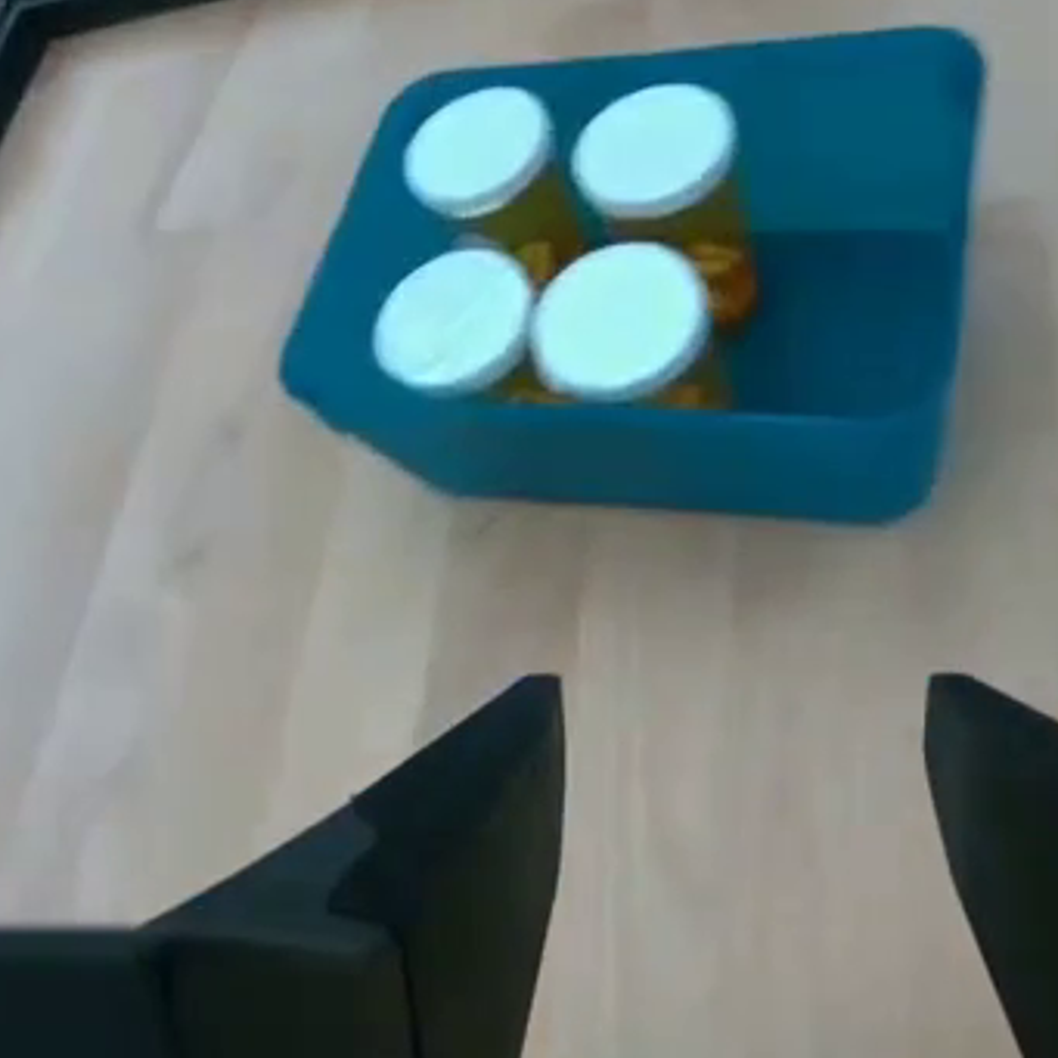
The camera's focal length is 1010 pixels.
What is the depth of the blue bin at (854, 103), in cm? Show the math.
Real size ≈ 13.0 cm
Edge pixels: (614, 502), (645, 57)
Apparent size = √((645 − 614)² + (502 − 57)²) = 446 px
Distance from the camera = focal length × real size ÷ apparent size = 1010 × 13.0 ÷ 446 = 29.4 cm
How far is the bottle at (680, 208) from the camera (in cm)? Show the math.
Real size ≈ 3.8 cm
Edge pixels: (606, 219), (738, 200)
Apparent size = √((738 − 606)² + (219 − 200)²) = 133 px
Distance from the camera = focal length × real size ÷ apparent size = 1010 × 3.8 ÷ 133 = 28.9 cm
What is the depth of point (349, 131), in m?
0.427
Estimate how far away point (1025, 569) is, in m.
0.265
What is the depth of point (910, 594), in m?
0.271
